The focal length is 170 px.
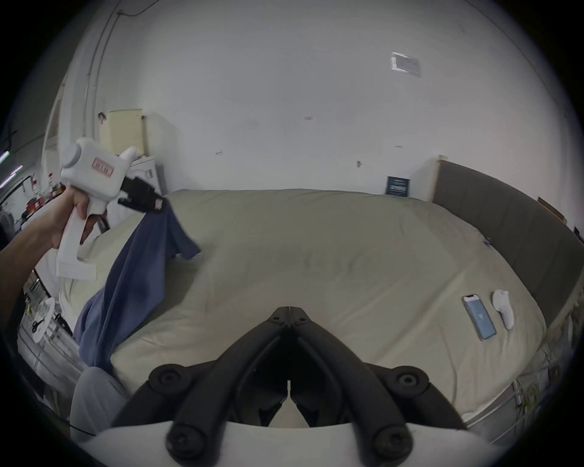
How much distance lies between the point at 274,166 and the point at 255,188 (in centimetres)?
21.0

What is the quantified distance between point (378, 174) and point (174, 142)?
1.583 metres

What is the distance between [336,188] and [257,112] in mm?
737

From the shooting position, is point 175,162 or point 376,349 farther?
point 175,162

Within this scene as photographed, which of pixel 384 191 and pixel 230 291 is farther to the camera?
pixel 384 191

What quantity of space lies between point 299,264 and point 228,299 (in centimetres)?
19.4

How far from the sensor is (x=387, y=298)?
33.1 cm

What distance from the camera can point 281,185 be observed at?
3.804 ft

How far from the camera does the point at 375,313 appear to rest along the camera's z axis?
30.1 cm

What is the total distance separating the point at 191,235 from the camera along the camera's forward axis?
1.865 feet

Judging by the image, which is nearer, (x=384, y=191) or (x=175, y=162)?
(x=384, y=191)

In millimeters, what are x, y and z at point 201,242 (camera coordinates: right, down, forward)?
(-302, 29, 526)

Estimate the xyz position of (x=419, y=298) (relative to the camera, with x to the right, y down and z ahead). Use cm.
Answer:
(29.7, 15.2, 31.5)

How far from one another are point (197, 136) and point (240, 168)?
445 millimetres

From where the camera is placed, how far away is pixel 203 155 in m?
1.115

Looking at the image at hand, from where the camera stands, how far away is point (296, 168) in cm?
109.1

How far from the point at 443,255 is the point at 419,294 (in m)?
0.238

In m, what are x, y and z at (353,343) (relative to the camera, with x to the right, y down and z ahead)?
(0.108, 0.192, 0.252)

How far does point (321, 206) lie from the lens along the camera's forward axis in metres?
0.787

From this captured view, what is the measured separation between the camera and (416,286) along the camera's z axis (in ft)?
1.140

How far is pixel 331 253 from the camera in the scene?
18.81 inches

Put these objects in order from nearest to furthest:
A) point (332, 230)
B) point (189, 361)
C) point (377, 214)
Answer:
point (189, 361), point (332, 230), point (377, 214)

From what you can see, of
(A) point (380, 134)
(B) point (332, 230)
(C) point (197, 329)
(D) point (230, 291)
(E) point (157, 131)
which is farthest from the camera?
(E) point (157, 131)
